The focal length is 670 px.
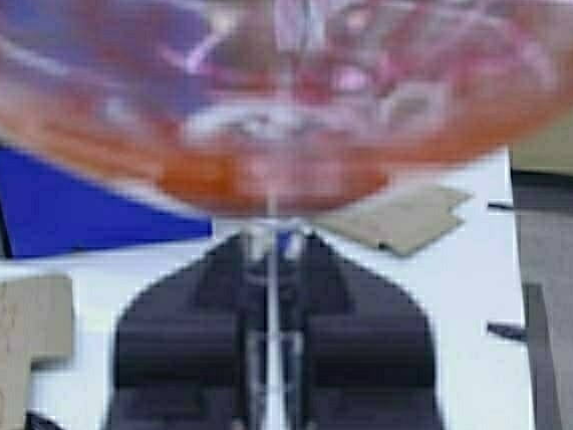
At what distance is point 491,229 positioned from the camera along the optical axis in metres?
1.072

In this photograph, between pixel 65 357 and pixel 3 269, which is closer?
pixel 65 357

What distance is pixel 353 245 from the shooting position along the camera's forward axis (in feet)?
3.302

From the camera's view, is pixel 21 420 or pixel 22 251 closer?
pixel 21 420

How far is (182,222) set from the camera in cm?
97.7

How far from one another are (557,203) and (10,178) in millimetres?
2994

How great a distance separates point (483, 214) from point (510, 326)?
13.59 inches

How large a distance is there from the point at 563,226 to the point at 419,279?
2435 millimetres

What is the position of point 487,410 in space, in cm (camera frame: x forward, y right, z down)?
(68.4, 20.7, 20.2)

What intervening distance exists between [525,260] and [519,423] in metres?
2.198

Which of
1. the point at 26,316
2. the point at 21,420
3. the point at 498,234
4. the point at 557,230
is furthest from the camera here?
the point at 557,230

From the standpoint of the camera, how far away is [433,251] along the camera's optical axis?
1.001 m

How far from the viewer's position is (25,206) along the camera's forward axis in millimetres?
895

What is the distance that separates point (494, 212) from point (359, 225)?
254 mm

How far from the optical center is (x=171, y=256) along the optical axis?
3.196ft

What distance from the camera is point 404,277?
3.044 ft

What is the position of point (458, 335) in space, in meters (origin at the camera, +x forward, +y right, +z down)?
(0.806, 0.208, 0.146)

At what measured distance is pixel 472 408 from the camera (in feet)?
2.252

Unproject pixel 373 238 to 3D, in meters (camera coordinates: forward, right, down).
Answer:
(1.004, 0.132, 0.036)

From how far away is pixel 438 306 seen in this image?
2.826 ft

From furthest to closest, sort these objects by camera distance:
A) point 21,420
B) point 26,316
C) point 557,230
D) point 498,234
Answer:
1. point 557,230
2. point 498,234
3. point 26,316
4. point 21,420

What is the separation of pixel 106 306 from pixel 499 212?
0.669 metres

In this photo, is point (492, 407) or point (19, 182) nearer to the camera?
point (492, 407)
